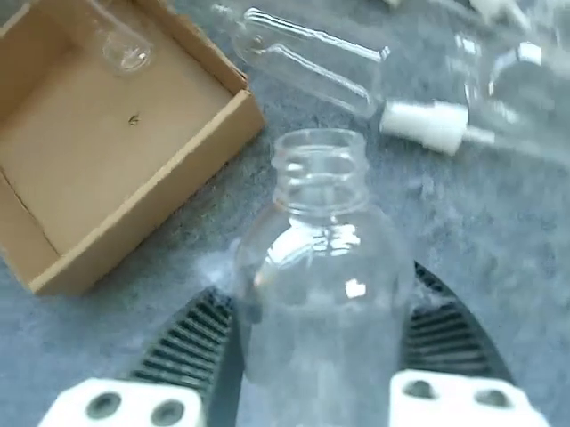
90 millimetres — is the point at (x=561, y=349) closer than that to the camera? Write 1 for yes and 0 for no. 0
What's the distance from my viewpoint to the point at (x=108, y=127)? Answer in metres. 0.263 metres
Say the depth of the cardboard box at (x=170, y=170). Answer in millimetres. 203 millimetres
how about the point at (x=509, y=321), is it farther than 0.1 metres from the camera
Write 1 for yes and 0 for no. 1
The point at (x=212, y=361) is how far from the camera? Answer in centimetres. 9.1 centimetres
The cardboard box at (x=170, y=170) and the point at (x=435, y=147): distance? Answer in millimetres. 138 millimetres
